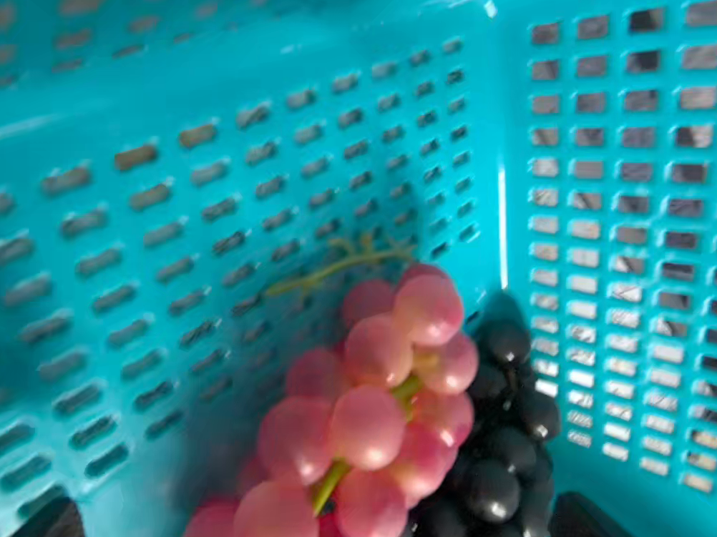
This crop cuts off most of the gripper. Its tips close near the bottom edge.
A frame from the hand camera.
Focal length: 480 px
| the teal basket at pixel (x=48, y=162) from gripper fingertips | 0.09m |
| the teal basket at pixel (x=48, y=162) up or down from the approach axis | up |
